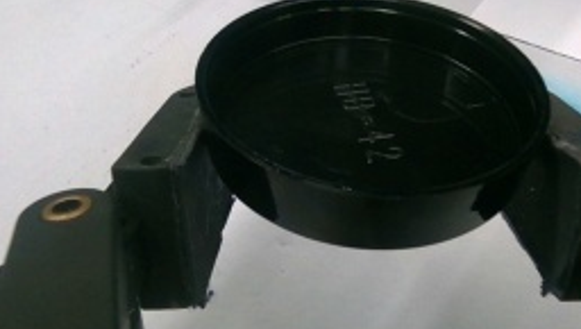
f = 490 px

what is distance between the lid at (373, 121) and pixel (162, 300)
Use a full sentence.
The 3D distance between the lid at (373, 121) and pixel (162, 300) comes to 4.4 centimetres.

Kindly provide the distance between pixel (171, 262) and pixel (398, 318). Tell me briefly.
The 3D distance between pixel (171, 262) and pixel (398, 318) comes to 8.7 centimetres.

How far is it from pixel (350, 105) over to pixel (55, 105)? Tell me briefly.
The estimated distance from pixel (55, 105) to pixel (350, 105) is 18.2 centimetres.

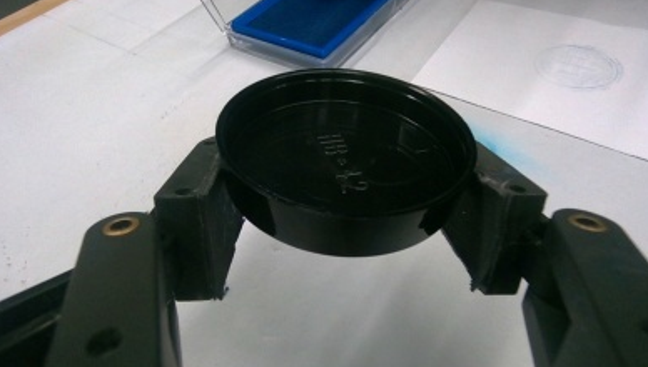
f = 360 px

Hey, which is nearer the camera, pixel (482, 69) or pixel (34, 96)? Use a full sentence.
Out of pixel (482, 69) and pixel (34, 96), closest to the camera is pixel (482, 69).

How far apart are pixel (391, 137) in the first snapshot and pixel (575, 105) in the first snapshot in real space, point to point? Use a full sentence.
A straight line from pixel (391, 137) in the first snapshot to pixel (575, 105) in the first snapshot would be 12.5 centimetres long.

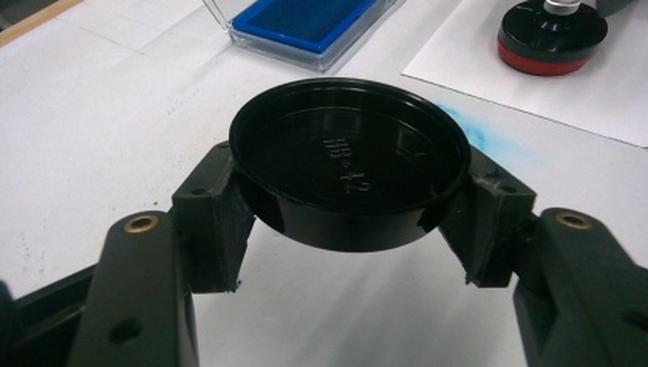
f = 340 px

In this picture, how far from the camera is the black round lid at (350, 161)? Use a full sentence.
The image puts the black round lid at (350, 161) at a depth of 8.6 centimetres.

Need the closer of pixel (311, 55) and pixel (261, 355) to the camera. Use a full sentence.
Between pixel (311, 55) and pixel (261, 355), the one that comes first in depth is pixel (261, 355).

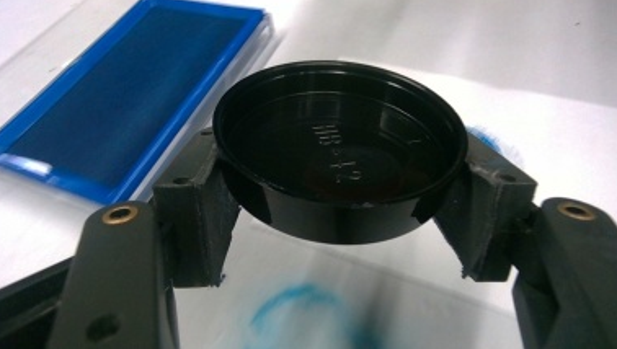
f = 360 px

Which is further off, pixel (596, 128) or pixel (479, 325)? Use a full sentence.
Of pixel (596, 128) and pixel (479, 325), the more distant from the viewpoint is pixel (596, 128).

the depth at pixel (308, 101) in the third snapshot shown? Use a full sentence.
The camera depth at pixel (308, 101) in the third snapshot shown is 9.3 centimetres.

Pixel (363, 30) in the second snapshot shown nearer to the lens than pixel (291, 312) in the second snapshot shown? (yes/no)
no

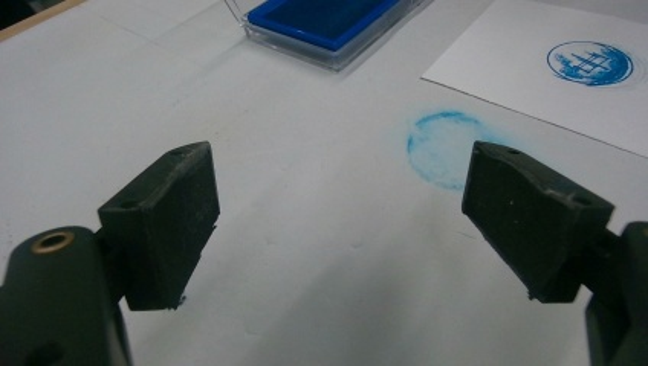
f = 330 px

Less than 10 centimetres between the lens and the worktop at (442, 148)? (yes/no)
no

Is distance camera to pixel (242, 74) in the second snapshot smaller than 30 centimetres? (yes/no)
yes

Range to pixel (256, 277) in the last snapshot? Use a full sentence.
The camera is separated from pixel (256, 277) in the last snapshot by 13.3 centimetres.

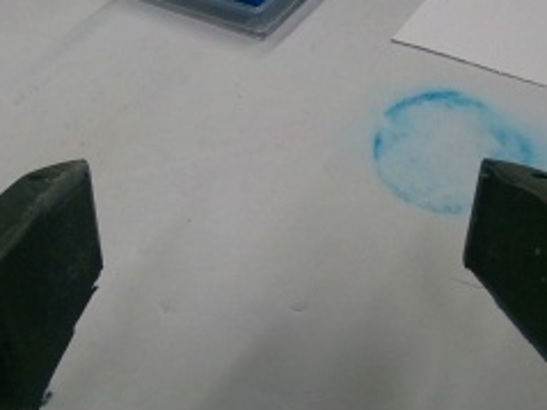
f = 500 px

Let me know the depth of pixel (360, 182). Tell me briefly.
Pixel (360, 182) has a depth from the camera of 15.2 centimetres.

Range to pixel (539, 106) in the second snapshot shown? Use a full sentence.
In camera coordinates, pixel (539, 106) in the second snapshot shown has a depth of 19.2 centimetres.

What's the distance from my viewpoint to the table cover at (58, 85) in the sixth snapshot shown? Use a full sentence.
The table cover at (58, 85) in the sixth snapshot shown has a depth from the camera of 20.5 centimetres.

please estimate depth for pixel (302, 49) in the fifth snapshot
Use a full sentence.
The camera sees pixel (302, 49) in the fifth snapshot at a depth of 21.3 centimetres.

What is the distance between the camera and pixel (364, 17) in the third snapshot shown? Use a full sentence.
The camera's distance to pixel (364, 17) in the third snapshot shown comes out to 23.4 centimetres.

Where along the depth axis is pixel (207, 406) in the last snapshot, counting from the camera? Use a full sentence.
Seen from the camera, pixel (207, 406) in the last snapshot lies at a depth of 12.0 centimetres.

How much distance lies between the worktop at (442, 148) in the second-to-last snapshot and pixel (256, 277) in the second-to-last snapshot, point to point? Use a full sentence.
The worktop at (442, 148) in the second-to-last snapshot and pixel (256, 277) in the second-to-last snapshot are 10.3 centimetres apart.

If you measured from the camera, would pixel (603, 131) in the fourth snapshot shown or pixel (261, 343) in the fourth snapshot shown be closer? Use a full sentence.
The nearer to the camera, of pixel (603, 131) in the fourth snapshot shown and pixel (261, 343) in the fourth snapshot shown, is pixel (261, 343) in the fourth snapshot shown.

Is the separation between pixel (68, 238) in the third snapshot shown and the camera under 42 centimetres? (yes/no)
yes

